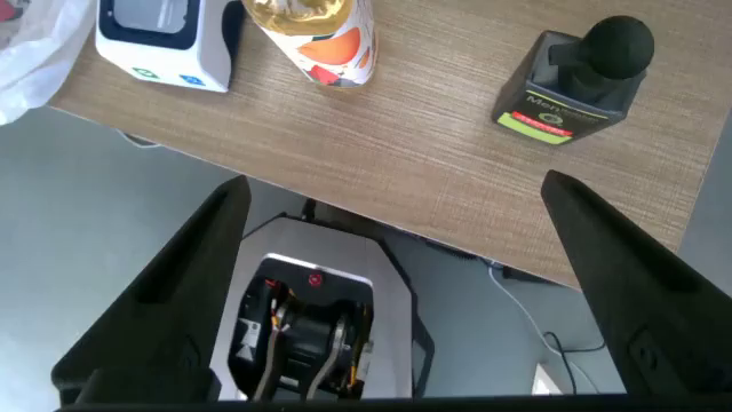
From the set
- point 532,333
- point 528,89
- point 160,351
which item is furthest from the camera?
point 532,333

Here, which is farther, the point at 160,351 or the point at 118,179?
the point at 118,179

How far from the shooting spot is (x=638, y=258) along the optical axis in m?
0.080

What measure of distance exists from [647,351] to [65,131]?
152.6 cm

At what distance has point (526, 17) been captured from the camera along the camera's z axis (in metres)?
0.317

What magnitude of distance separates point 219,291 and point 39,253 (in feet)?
4.809

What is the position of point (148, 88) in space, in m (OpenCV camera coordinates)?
(-0.212, -0.111, 0.361)

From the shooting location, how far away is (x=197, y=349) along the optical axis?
0.272 ft

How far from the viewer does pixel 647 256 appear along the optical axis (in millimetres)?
80

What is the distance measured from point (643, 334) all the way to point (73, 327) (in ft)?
4.910

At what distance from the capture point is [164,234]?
113.3 cm

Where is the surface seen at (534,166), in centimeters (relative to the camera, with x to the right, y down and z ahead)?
(14.1, -3.0, 31.3)

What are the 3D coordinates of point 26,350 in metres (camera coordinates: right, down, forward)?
(-1.072, 0.468, 1.171)

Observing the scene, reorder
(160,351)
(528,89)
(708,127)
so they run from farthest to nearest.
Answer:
(708,127) → (528,89) → (160,351)

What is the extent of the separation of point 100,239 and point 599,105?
4.441 feet

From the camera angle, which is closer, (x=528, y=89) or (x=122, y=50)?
(x=528, y=89)

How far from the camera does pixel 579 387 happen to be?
3.252ft

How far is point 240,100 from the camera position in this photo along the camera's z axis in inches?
13.73

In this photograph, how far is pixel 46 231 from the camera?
1.167 metres

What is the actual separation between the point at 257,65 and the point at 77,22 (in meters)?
0.158

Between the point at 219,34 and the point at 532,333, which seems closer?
the point at 219,34

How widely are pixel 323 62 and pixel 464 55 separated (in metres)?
0.140

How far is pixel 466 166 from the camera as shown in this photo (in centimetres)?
32.1
